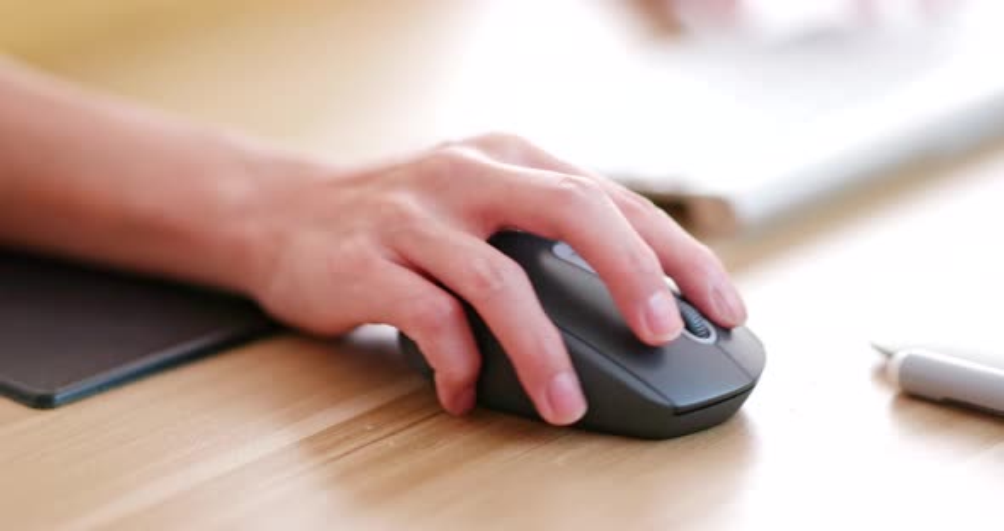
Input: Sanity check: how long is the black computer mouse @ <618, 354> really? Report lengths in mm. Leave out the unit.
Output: 95
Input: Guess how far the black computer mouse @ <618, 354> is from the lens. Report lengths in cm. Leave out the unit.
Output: 57.3
